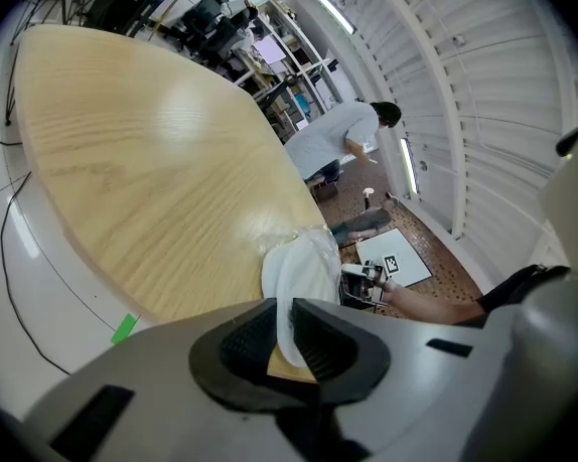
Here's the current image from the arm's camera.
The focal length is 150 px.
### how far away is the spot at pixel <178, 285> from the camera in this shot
7.3 cm

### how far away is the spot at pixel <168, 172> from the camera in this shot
8.8 cm

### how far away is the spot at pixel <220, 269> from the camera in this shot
10.5 cm

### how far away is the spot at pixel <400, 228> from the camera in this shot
301.3 cm

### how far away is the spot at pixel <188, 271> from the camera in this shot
8.2 cm

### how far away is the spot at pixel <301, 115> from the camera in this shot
250.1 cm

